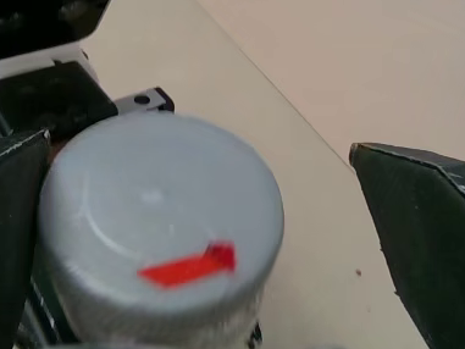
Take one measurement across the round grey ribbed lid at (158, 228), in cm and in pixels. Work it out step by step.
True size ≈ 4.4 cm
Edge pixels: (39, 228), (282, 228)
Size in the image = 282 - 39 = 243 px
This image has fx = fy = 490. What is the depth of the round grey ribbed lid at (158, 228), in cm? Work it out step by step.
Distance from the camera = focal length · true size / size in the image = 490 · 4.4 / 243 = 8.9 cm
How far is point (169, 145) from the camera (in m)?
0.097
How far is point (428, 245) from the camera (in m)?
0.075
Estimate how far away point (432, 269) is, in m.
0.075
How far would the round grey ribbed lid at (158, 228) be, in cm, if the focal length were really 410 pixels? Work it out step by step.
Distance from the camera = focal length · true size / size in the image = 410 · 4.4 / 243 = 7.4 cm
